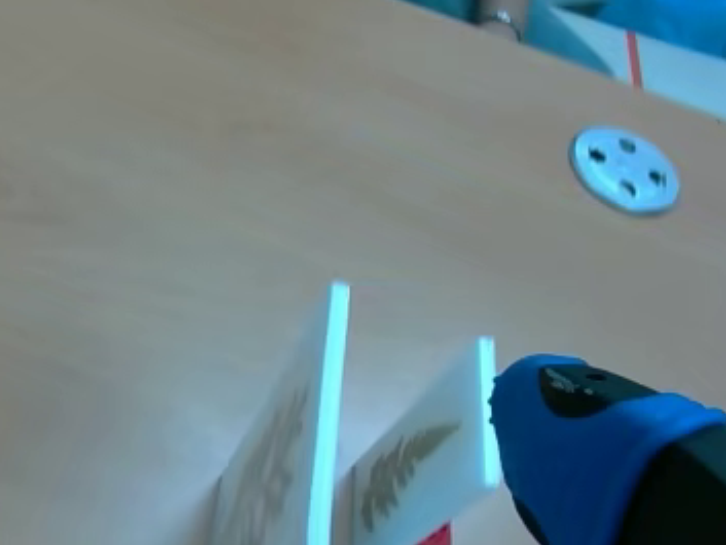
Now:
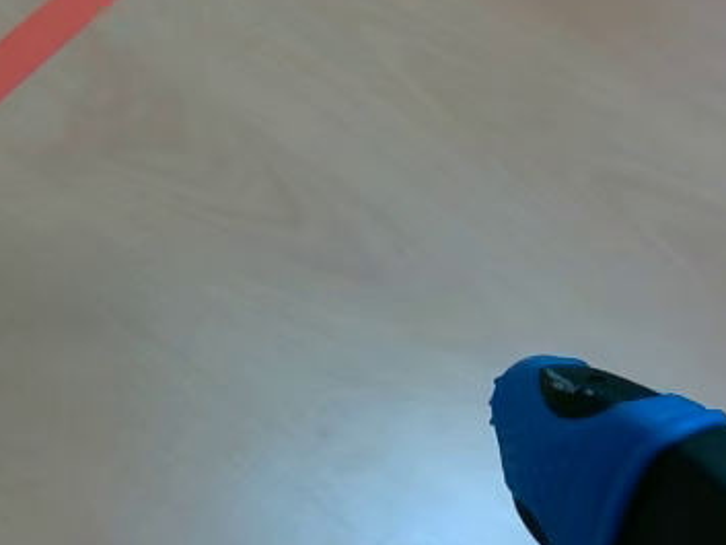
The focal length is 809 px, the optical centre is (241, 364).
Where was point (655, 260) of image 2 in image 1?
[269, 177]
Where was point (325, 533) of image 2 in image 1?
[65, 389]
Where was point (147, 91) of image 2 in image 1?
out of view
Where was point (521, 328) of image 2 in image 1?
[180, 236]
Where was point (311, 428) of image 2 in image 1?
[43, 327]
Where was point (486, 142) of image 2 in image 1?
[139, 120]
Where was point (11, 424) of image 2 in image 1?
out of view
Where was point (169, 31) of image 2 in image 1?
out of view
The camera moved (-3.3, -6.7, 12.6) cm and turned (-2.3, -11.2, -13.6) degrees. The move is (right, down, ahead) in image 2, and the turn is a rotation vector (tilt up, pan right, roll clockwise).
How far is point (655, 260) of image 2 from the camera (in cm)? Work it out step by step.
Same point in image 1: (269, 177)
Lens distortion: small
Corrected for the turn = (269, 177) rotated by (2.3, 11.2, 13.6) degrees = (480, 168)
Parallax in x = 480 − 655 = -175 px
Pixels from centre = 480 − 241 = 239 px
Depth = (focal length × move right − pixels from centre × move ahead) / parallax = (809 × (-3.3) − 239 × 12.6) / (-175) = (-2669.7 − 3011.4) / (-175) = -5681.1 / (-175) = 32.5 cm
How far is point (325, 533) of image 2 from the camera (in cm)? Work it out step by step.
Same point in image 1: (65, 389)
Lens distortion: small
Corrected for the turn = (65, 389) rotated by (2.3, 11.2, 13.6) degrees = (227, 334)
Parallax in y = 334 − 533 = -199 px
Pixels from centre = 334 − 364 = -30 px
Depth = (focal length × move down − pixels from centre × move ahead) / parallax = (809 × (-6.7) − (-30) × 12.6) / (-199) = (-5420.3 − (-378)) / (-199) = -5042.3 / (-199) = 25.3 cm
